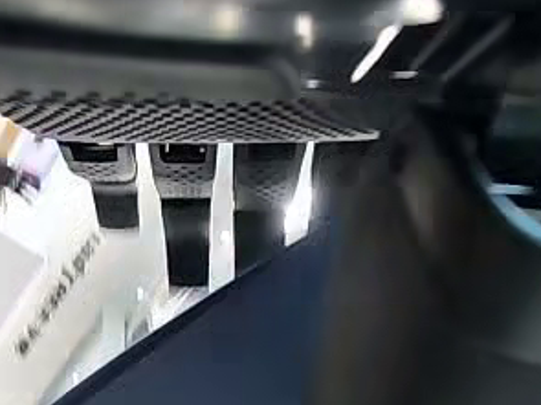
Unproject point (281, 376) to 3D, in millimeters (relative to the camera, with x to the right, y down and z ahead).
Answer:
(2, 25, 75)

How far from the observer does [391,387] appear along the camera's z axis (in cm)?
5.2

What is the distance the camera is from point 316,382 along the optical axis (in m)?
0.06

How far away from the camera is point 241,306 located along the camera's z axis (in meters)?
0.08

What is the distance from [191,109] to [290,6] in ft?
0.09

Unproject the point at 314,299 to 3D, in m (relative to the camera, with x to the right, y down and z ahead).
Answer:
(0.006, 0.014, 0.077)

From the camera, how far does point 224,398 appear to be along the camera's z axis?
3.04 inches

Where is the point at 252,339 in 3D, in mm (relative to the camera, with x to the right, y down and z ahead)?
(-3, 20, 79)

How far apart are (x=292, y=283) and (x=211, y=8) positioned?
4.2cm

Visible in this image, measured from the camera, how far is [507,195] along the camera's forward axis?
4.8cm

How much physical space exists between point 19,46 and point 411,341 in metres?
0.05

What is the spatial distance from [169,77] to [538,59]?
0.106ft

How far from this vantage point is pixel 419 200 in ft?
0.16

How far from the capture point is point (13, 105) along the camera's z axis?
0.229ft

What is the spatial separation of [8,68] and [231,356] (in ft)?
0.16

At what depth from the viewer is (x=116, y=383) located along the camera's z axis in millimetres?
88

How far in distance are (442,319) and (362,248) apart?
1.1 cm

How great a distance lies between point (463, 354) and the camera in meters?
0.05
